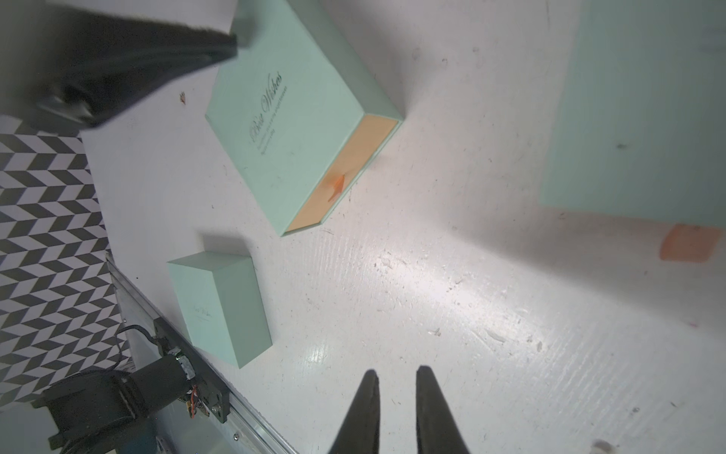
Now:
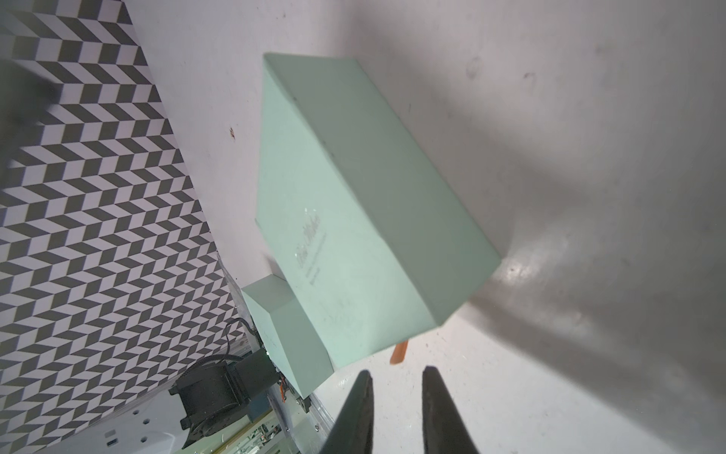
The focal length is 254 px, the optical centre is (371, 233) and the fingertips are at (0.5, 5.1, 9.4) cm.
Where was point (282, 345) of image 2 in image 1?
[222, 310]
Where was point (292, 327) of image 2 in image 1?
[233, 291]
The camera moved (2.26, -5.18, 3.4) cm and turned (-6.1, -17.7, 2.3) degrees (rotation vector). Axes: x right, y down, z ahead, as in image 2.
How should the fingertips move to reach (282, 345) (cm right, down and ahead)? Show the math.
In image 1: (222, 310)
Lens distortion: small
Corrected for the turn = (222, 310) rotated by (6.1, 17.7, -2.3) degrees = (318, 278)
Disparity in y = 278 - 345 = -67 px
Pixels from centre = 278 - 233 = 45 px
Depth = (focal length · move down - pixels from centre · move ahead) / disparity = (254 · (-5.18) - 45 · 3.4) / (-67) = (-1315.72 - 153) / (-67) = -1468.72 / (-67) = 21.9 cm
Right of the camera ≈ -7.7 cm
Down from the camera ≈ 9.1 cm
Offset = (right, down, depth) - fingertips = (-7.7, 9.1, 21.9) - (0.5, 5.1, 9.4) = (-8.2, 4.0, 12.5) cm
Would the fingertips close on that exact spot? no
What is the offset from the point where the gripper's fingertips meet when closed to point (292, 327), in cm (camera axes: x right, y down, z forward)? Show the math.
In image 1: (233, 291)
Lens distortion: small
Corrected for the turn = (233, 291) rotated by (6.1, 17.7, -2.3) degrees = (326, 262)
Disparity in y = 262 - 327 = -65 px
Pixels from centre = 262 - 233 = 29 px
Depth = (focal length · move down - pixels from centre · move ahead) / disparity = (254 · (-5.18) - 29 · 3.4) / (-65) = (-1315.72 - 98.6) / (-65) = -1414.32 / (-65) = 21.8 cm
Right of the camera ≈ -6.8 cm
Down from the camera ≈ 7.6 cm
Offset = (right, down, depth) - fingertips = (-6.8, 7.6, 21.8) - (0.5, 5.1, 9.4) = (-7.3, 2.5, 12.4) cm
Would the fingertips close on that exact spot? no
